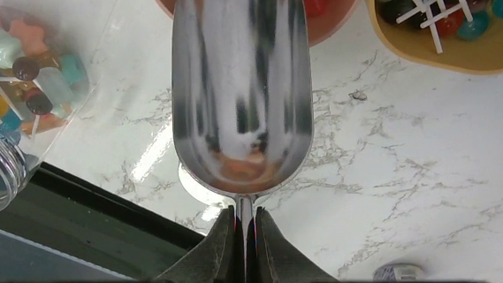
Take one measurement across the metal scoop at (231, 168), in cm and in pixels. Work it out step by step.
Real size ≈ 3.9 cm
Edges: (188, 170), (301, 165)
Apparent size = sqrt((301 - 188)^2 + (170 - 165)^2) = 113 px
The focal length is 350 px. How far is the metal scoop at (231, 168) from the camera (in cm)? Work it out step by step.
Distance from the camera = focal length * real size / apparent size = 350 * 3.9 / 113 = 12.1 cm
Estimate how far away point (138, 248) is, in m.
0.413
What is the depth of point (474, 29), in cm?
18.2
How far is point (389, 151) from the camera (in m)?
0.273
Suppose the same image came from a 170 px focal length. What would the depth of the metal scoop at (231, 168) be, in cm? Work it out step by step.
Distance from the camera = focal length * real size / apparent size = 170 * 3.9 / 113 = 5.9 cm
